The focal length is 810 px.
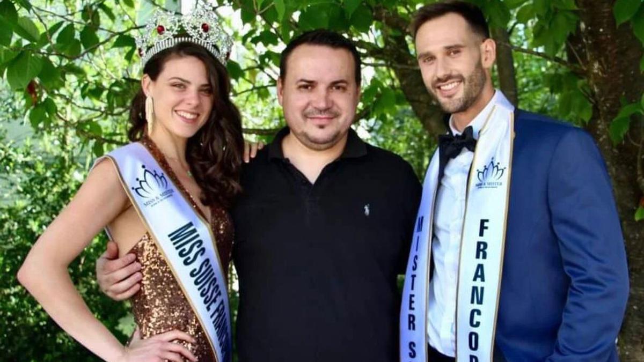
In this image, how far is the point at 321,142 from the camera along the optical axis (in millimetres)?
2627

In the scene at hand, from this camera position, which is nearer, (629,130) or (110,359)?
(110,359)

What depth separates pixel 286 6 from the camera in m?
2.52

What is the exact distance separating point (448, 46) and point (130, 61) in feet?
5.80

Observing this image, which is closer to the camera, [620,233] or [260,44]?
[620,233]

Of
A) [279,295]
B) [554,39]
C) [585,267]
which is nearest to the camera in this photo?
[585,267]

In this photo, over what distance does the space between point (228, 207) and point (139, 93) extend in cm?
48

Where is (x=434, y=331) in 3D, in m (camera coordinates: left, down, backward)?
(-0.35, 0.47, -2.51)

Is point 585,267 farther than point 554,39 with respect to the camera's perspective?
No

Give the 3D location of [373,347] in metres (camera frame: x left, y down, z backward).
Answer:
(-0.16, 0.52, -2.53)

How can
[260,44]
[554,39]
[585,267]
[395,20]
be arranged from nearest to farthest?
[585,267] < [554,39] < [395,20] < [260,44]

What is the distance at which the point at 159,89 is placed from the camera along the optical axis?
2.54 meters

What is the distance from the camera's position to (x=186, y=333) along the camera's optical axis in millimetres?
2455

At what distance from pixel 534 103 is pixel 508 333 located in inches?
212

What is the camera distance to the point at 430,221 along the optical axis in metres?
2.43

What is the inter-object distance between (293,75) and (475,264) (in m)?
0.90

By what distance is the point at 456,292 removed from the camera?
2340mm

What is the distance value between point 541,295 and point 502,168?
36 centimetres

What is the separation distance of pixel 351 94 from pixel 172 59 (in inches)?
23.8

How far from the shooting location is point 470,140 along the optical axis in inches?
93.7

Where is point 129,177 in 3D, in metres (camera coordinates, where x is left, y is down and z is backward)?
(0.57, -0.01, -2.41)

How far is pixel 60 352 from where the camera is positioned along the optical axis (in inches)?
216

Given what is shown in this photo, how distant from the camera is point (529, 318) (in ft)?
7.20
